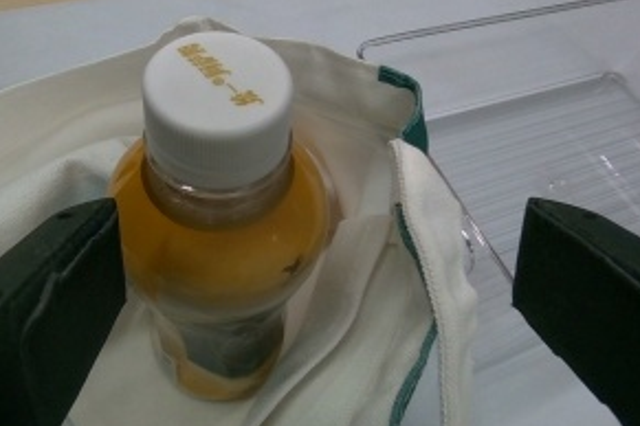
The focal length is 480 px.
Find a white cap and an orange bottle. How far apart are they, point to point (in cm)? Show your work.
White cap: pixel (216, 75), depth ≈ 9.2 cm
Orange bottle: pixel (218, 192), depth ≈ 9.8 cm
Offset in the image plane ≈ 2.2 cm
Depth offset = 9.8 - 9.2 = 0.6 cm
Distance = sqrt(offset in the image plane^2 + depth offset^2) = sqrt(2.2^2 + 0.6^2) = 2.3 cm
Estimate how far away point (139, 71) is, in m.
0.196
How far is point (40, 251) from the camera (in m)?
0.072
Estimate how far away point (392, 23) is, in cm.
37.6
